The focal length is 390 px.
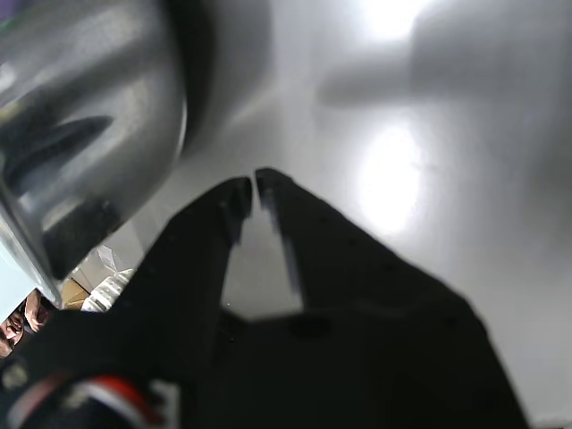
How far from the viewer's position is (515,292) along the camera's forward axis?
133 mm

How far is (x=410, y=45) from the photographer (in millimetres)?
101

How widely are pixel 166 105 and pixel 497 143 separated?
0.119 metres

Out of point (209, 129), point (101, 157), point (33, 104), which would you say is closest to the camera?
point (33, 104)

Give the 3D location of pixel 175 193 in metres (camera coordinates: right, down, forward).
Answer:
(-0.062, -0.014, 0.230)

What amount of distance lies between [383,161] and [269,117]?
4.9 centimetres

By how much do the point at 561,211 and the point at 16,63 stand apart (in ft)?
0.583

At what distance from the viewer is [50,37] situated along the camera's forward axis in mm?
87

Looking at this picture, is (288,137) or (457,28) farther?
(288,137)

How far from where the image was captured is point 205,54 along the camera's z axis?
0.146 metres

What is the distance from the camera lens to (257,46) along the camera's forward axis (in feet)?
0.429

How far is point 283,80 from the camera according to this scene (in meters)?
0.136

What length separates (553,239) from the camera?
0.109 m

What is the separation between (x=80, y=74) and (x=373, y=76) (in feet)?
0.307

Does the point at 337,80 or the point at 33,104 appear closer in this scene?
the point at 33,104

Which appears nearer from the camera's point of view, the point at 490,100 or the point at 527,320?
the point at 490,100

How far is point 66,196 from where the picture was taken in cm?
10.9

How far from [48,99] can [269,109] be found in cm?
8.7

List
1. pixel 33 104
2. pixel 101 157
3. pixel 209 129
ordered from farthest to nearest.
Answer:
pixel 209 129 > pixel 101 157 > pixel 33 104

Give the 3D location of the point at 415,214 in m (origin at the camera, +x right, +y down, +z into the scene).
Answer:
(0.053, -0.001, 0.142)

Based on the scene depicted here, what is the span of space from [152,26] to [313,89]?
2.49 inches

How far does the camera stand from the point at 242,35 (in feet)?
0.428

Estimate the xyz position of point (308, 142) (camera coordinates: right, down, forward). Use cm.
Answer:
(1.2, -2.9, 14.9)
